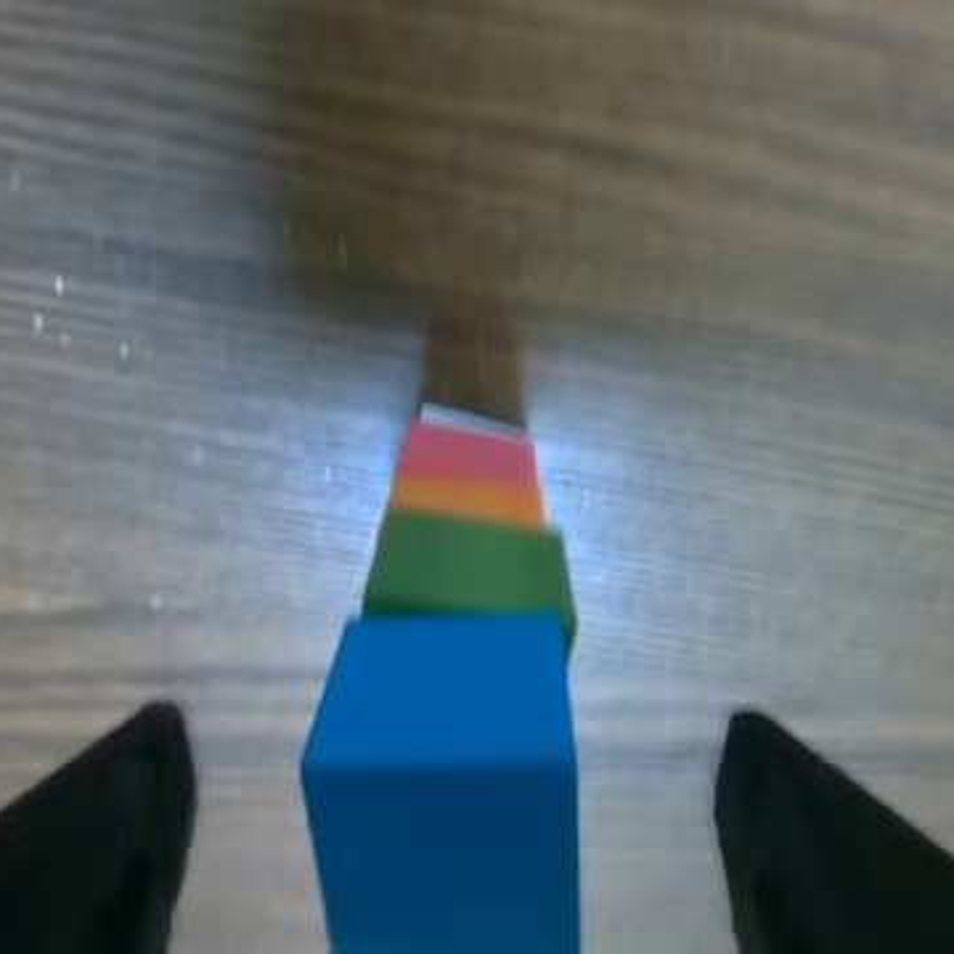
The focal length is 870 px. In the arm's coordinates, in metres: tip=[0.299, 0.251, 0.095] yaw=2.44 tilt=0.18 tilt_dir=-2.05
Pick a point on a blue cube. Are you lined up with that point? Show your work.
Blue cube: pixel (441, 793)
Spot straight below the gripper: (451, 752)
Offset right in the image ~ -0.001 m
Offset up in the image ~ 0.002 m
Image right, in the arm's axes = (cos(yaw), sin(yaw)) = (cos(2.44), sin(2.44)) = (-0.764, 0.645)
Image up, in the arm's axes = (-sin(yaw), cos(yaw)) = (-0.645, -0.764)
Move = offset right * image right + offset up * image up = -0.001 * (-0.764, 0.645) + 0.002 * (-0.645, -0.764) = (-0.001, -0.002) m
Goal = tip + move = (0.299, 0.251) + (-0.001, -0.002) = (0.298, 0.249) m
Length of the move = sqrt((-0.001)**2 + (-0.002)**2) = 0.002 m
Lined up (within 0.02 m)? 0.002 < 0.02, so yes
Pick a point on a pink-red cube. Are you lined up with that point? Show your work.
Pink-red cube: pixel (473, 454)
Spot straight below the gripper: (451, 752)
Offset right in the image ~ 0.000 m
Offset up in the image ~ 0.013 m
Image right, in the arm's axes = (cos(yaw), sin(yaw)) = (cos(2.44), sin(2.44)) = (-0.764, 0.645)
Image up, in the arm's axes = (-sin(yaw), cos(yaw)) = (-0.645, -0.764)
Move = offset right * image right + offset up * image up = 0.000 * (-0.764, 0.645) + 0.013 * (-0.645, -0.764) = (-0.008, -0.010) m
Goal = tip + move = (0.299, 0.251) + (-0.008, -0.010) = (0.291, 0.241) m
Length of the move = sqrt((-0.008)**2 + (-0.010)**2) = 0.013 m
Lined up (within 0.02 m)? 0.013 < 0.02, so yes
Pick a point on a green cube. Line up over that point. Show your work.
Green cube: pixel (473, 568)
Spot straight below the gripper: (451, 752)
Offset right in the image ~ 0.001 m
Offset up in the image ~ 0.009 m
Image right, in the arm's axes = (cos(yaw), sin(yaw)) = (cos(2.44), sin(2.44)) = (-0.764, 0.645)
Image up, in the arm's axes = (-sin(yaw), cos(yaw)) = (-0.645, -0.764)
Move = offset right * image right + offset up * image up = 0.001 * (-0.764, 0.645) + 0.009 * (-0.645, -0.764) = (-0.007, -0.006) m
Goal = tip + move = (0.299, 0.251) + (-0.007, -0.006) = (0.292, 0.245) m
Length of the move = sqrt((-0.007)**2 + (-0.006)**2) = 0.009 m
Lined up before moving (within 0.02 m)? 0.009 < 0.02, so yes
